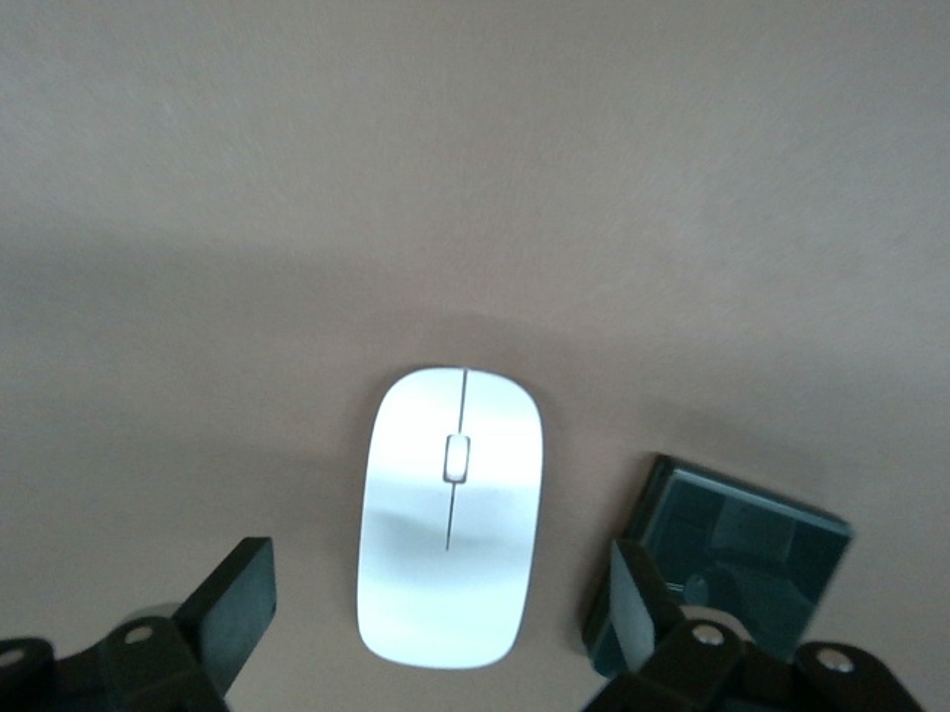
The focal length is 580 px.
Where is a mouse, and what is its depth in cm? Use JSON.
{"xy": [456, 444], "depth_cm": 17.6}
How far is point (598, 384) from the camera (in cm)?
19.6
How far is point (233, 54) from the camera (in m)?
0.177
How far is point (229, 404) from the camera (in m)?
0.194
